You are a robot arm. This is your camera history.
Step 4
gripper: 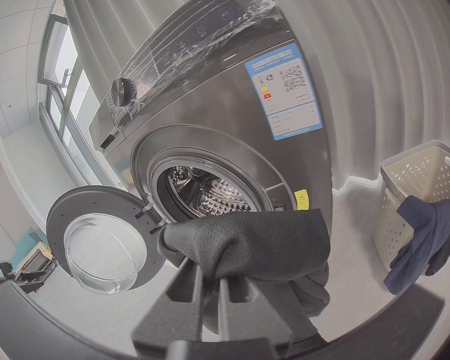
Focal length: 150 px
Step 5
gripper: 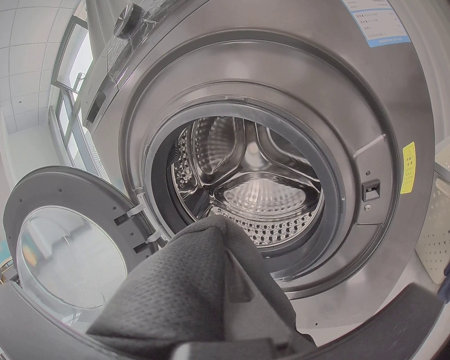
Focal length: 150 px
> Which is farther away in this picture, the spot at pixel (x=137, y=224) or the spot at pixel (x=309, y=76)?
The spot at pixel (x=137, y=224)
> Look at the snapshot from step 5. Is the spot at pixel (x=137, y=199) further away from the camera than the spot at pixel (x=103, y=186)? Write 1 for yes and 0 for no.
1
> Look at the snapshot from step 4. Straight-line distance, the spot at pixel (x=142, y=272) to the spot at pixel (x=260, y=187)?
About 54.1 centimetres
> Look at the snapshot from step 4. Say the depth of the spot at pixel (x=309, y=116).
About 16.1 centimetres
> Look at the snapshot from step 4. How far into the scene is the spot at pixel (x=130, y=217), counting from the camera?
About 39.4 centimetres
